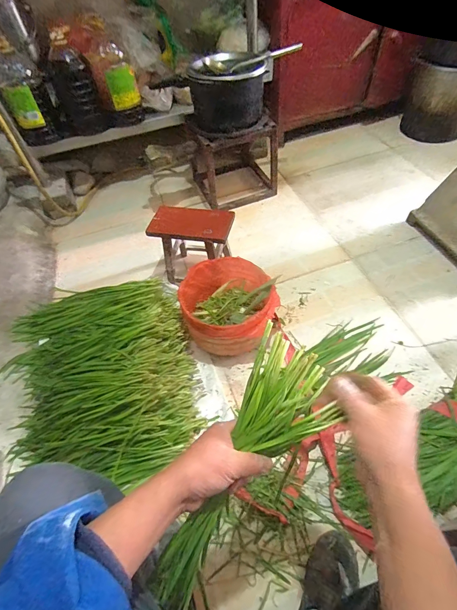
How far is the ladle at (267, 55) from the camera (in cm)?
120.3
